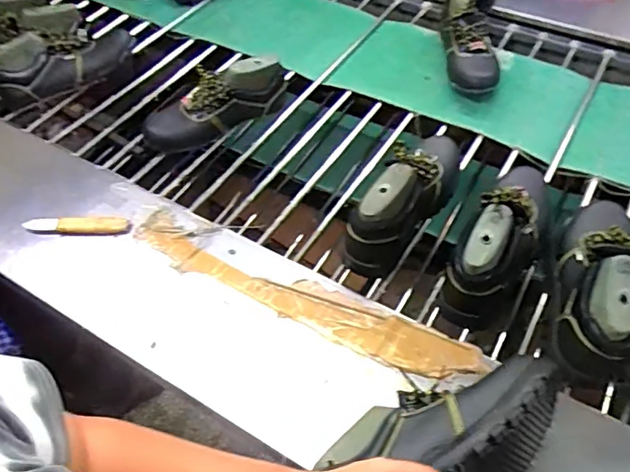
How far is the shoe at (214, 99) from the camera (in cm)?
95.6
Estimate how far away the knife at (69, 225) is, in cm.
82.4
